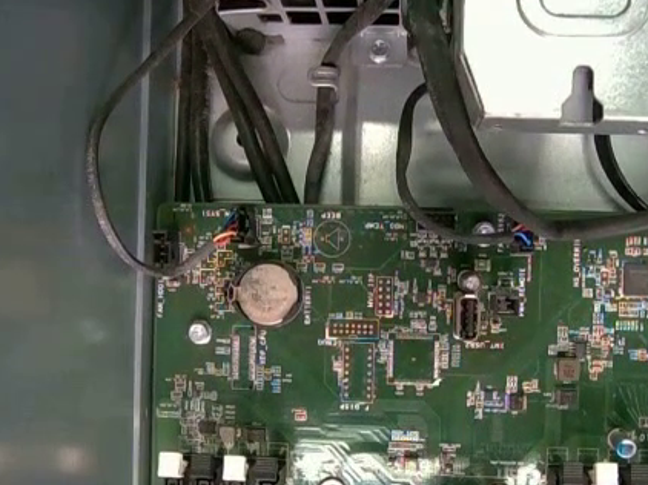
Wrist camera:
How much further from the lens than the spot at pixel (3, 217) is the spot at pixel (403, 392) in cm? Reply in plain English.
The distance from the camera to the spot at pixel (403, 392) exceeds that to the spot at pixel (3, 217) by 6.0 cm.
Guess how far the metal bracket at (581, 11) is from the lens. Give it in cm. Reply in plain English.
The estimated depth of the metal bracket at (581, 11) from the camera is 11.8 cm.
Could you estimate how far the spot at pixel (367, 184) is from the camera in cm? Reply in plain English.
The picture puts the spot at pixel (367, 184) at a depth of 21.8 cm.
From where the camera sits, does the spot at pixel (424, 386) lie nearer than the spot at pixel (447, 22)? Yes or no?
No.
Estimate depth: the spot at pixel (353, 456). Give it in cm. Reply in plain English.
Judging by eye, the spot at pixel (353, 456) is 20.0 cm from the camera.
distance from camera to the spot at pixel (453, 465) in cm? Reply in plain English.
The depth at the spot at pixel (453, 465) is 19.6 cm.
